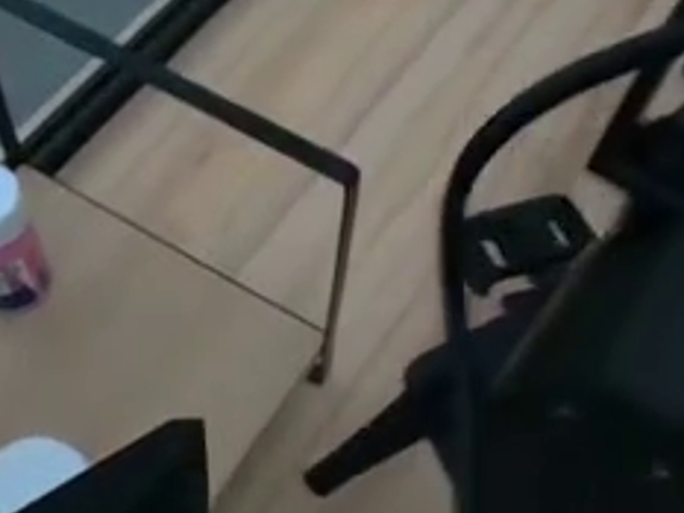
how far away is the surface at (215, 408) from the camera in this shot
a) 86.9 centimetres
b) 46.2 centimetres
Answer: b)
please estimate depth for the surface at (212, 156)
a) 95.2 centimetres
b) 151.1 centimetres
c) 239.8 centimetres
d) 60.0 centimetres
Answer: d)
Estimate depth: the surface at (154, 312).
a) 23.3 centimetres
b) 48.7 centimetres
c) 212.3 centimetres
d) 101.7 centimetres
Answer: b)
